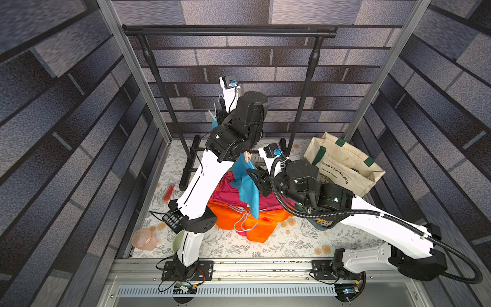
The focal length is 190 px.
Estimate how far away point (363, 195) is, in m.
0.817
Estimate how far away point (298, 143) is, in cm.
122.2
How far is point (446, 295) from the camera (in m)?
0.641
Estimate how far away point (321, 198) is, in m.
0.446
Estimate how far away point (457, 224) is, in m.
0.600
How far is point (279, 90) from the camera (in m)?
1.024
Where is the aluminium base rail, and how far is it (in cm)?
(241, 278), 74.6 cm
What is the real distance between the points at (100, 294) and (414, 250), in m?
1.025
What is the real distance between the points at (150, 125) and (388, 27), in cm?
125.5
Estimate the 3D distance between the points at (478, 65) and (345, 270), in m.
0.740
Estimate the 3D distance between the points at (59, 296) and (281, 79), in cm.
117.5
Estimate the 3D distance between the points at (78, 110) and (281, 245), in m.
0.912
